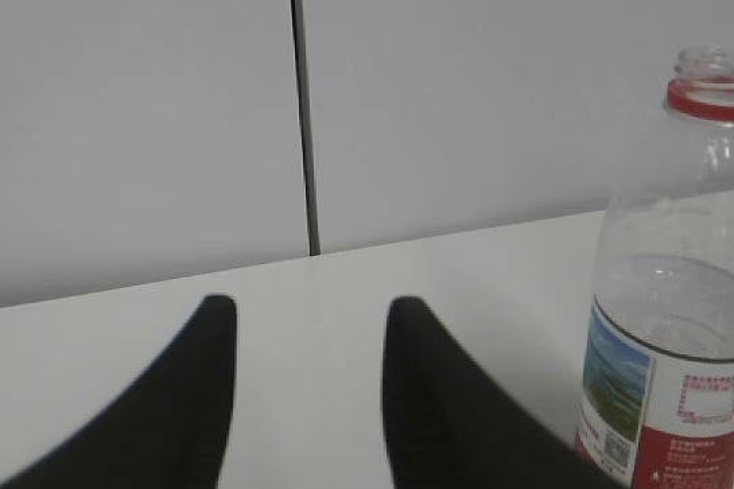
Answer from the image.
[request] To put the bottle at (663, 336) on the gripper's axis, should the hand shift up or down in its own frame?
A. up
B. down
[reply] B.
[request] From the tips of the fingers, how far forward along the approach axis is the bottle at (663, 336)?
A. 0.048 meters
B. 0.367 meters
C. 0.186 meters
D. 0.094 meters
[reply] D.
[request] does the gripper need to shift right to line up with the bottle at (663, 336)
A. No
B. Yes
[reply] B.
